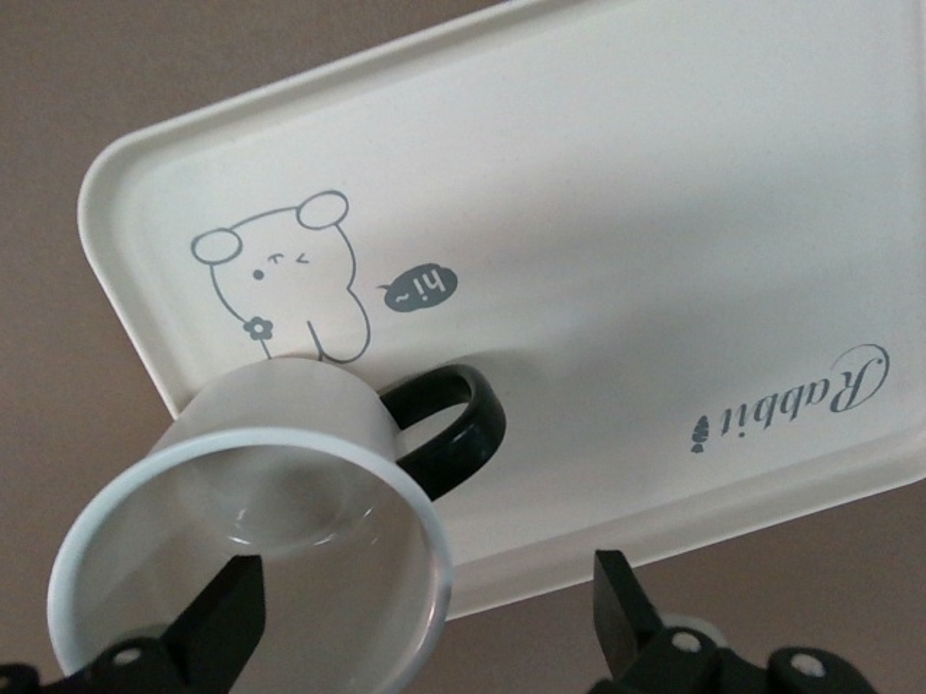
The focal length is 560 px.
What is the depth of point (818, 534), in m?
0.253
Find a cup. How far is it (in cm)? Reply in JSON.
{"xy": [281, 466], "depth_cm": 21.9}
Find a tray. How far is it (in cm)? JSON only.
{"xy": [644, 210], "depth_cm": 20.4}
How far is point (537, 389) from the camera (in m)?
0.224
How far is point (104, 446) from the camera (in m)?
0.224
